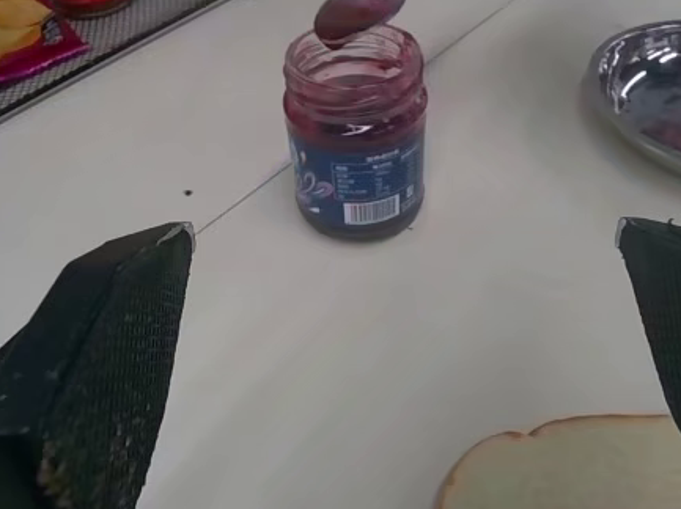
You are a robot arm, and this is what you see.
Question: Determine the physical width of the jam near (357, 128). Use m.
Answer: 0.054m

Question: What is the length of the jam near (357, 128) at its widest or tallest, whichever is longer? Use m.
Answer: 0.084m

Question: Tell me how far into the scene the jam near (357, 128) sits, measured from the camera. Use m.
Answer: 0.229m

